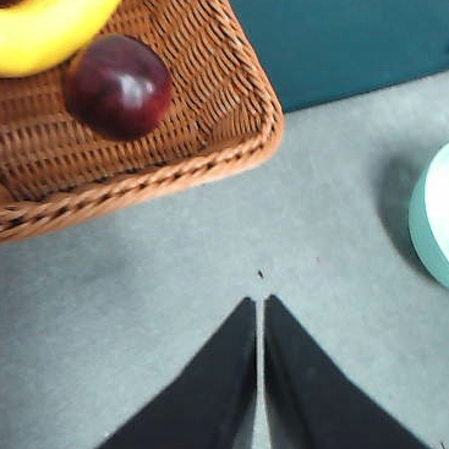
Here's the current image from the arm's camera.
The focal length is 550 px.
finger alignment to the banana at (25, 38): left: 13 centimeters, up: 4 centimeters
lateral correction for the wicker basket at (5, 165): left
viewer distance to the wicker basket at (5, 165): 33 centimeters
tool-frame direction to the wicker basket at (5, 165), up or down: down
